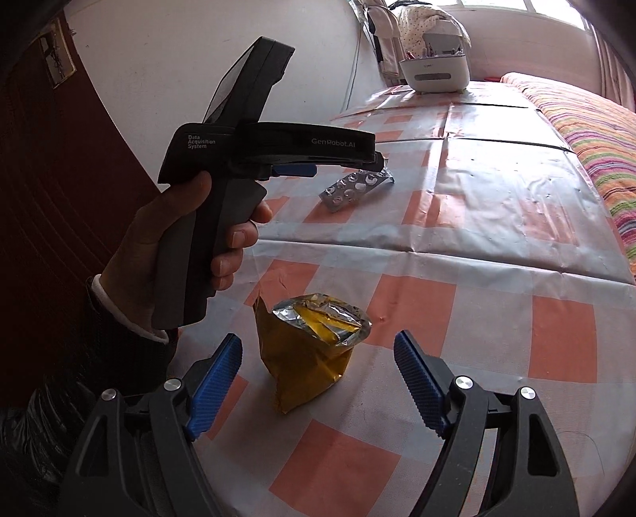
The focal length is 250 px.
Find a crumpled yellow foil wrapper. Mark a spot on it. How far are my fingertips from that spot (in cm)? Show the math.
Where the fingertips would meet: at (319, 338), depth ≈ 12.9 cm
Crumpled yellow foil wrapper: at (314, 346), depth ≈ 11.4 cm
Forward = object depth - fingertip depth = 11.4 - 12.9 = -1.5 cm
Right of the fingertips ≈ -0.3 cm
Down from the fingertips ≈ 0.0 cm
Total distance = sqrt(forward^2 + right^2 + down^2) = sqrt((-1.5)^2 + (-0.3)^2 + 0.0^2) = 1.5 cm
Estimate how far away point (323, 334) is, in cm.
11.2
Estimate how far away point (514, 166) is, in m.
0.196
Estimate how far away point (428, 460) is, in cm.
8.5
